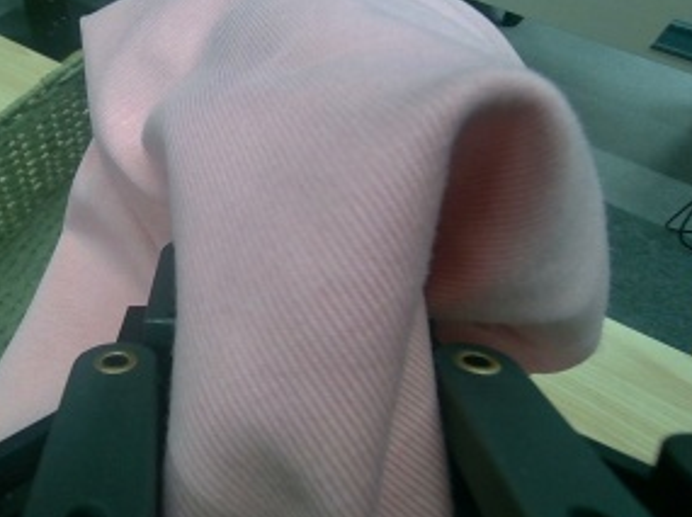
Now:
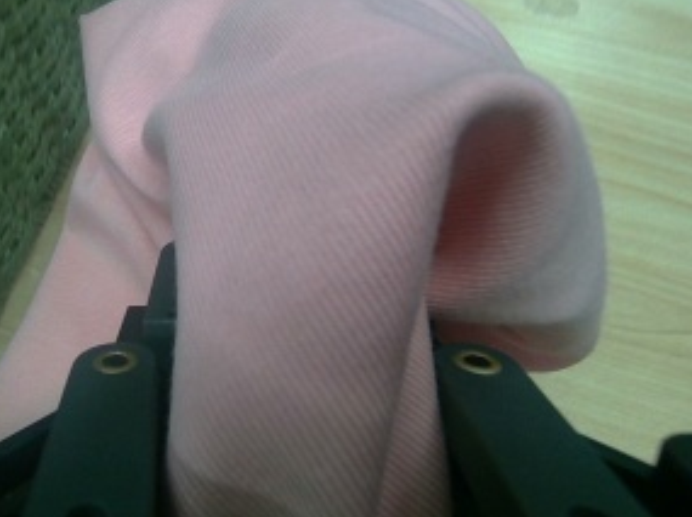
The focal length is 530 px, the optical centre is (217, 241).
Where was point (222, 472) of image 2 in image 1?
moved
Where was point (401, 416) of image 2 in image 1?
moved
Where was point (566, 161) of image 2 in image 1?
moved
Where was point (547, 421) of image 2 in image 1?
on the gripper
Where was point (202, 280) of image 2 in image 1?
moved
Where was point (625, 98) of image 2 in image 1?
[625, 416]
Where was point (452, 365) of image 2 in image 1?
on the gripper
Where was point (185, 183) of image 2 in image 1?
moved
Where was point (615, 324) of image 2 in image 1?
out of view
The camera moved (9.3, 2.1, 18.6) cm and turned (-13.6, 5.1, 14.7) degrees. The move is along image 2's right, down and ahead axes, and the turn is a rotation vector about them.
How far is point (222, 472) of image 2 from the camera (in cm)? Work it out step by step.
Match in image 1: it moved, so can't triangulate
Depth by eye ≈ 6.4 cm
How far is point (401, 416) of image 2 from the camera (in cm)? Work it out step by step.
Match in image 1: it moved, so can't triangulate
Depth by eye ≈ 6.9 cm
